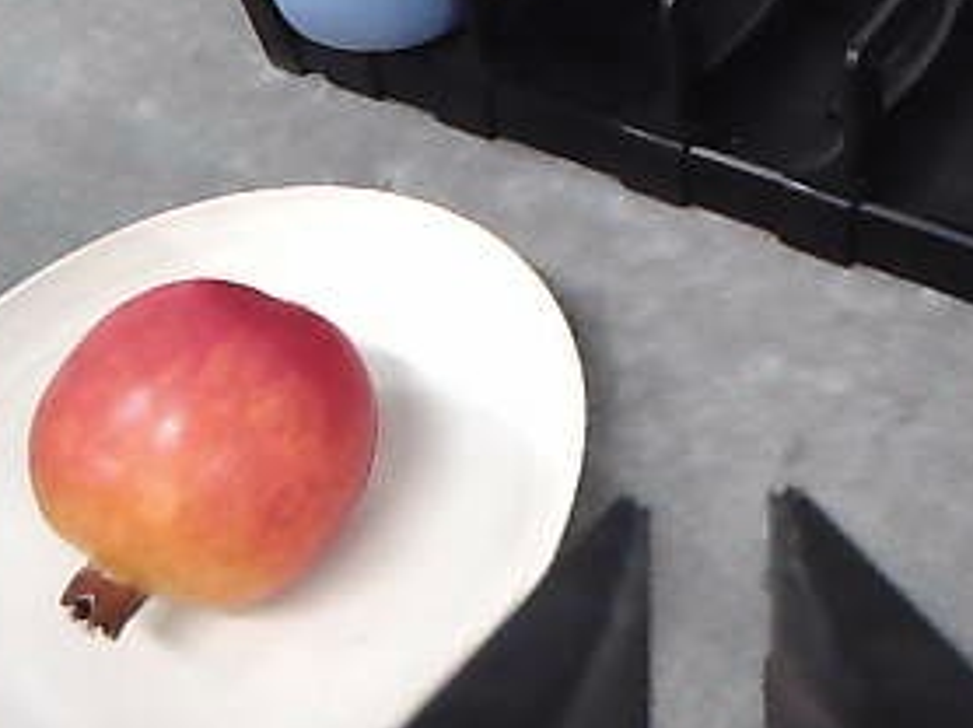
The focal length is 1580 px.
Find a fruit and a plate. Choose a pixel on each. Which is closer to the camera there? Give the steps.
Fruit: pixel (204, 442), depth ≈ 36.4 cm
Plate: pixel (397, 351), depth ≈ 45.1 cm
Depths: 36.4 < 45.1
Answer: fruit
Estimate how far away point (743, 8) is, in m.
0.501
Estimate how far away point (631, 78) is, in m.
0.517
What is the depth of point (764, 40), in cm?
51.4
